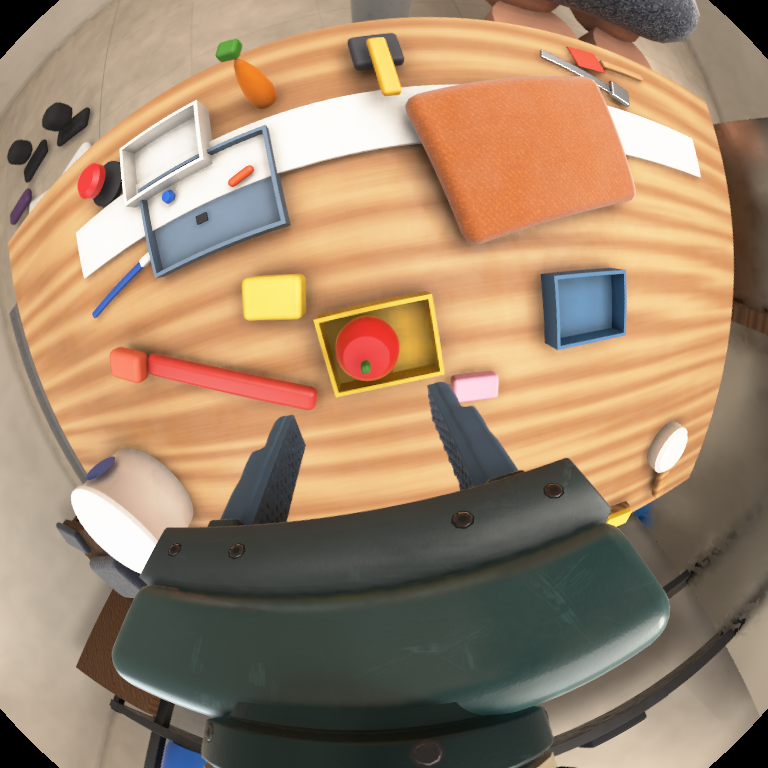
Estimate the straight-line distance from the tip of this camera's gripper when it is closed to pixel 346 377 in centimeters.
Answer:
16.9

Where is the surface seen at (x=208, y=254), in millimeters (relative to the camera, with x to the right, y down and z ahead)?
(-179, -132, 253)

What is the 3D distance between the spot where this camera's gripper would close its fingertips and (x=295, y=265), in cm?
19.5

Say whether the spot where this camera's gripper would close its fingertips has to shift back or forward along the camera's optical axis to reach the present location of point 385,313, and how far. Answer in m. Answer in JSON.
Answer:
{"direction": "forward", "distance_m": 0.140}

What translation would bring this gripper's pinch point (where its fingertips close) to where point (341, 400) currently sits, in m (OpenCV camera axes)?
(-0.036, 0.002, 0.180)

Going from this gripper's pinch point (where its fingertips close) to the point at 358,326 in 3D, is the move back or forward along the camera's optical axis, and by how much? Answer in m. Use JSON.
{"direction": "forward", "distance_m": 0.103}

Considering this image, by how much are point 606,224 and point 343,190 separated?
30.4 centimetres

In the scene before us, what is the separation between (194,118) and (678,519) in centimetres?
204.4

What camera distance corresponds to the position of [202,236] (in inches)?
9.75

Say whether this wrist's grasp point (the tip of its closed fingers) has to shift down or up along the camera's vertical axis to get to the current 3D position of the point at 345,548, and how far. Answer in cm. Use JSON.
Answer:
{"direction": "down", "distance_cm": 1.6}

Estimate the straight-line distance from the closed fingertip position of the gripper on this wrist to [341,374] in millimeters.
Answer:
169

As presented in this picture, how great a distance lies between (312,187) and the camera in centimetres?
24.2

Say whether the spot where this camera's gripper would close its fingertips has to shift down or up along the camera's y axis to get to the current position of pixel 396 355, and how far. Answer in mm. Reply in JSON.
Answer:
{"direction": "up", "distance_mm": 42}

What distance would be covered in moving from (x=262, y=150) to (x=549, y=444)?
0.49 m

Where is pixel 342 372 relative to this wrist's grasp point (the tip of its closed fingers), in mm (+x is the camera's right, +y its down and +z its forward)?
(-33, -29, 163)

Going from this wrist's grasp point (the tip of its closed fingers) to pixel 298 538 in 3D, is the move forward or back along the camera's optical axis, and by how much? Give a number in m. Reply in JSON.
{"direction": "back", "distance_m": 0.093}

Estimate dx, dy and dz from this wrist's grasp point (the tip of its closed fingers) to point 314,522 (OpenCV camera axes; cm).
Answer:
(-0.5, 1.5, -8.9)

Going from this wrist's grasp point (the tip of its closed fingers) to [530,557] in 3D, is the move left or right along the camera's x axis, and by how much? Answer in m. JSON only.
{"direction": "right", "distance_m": 0.036}

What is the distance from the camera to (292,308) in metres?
0.26

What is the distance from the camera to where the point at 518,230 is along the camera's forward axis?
24.4 cm
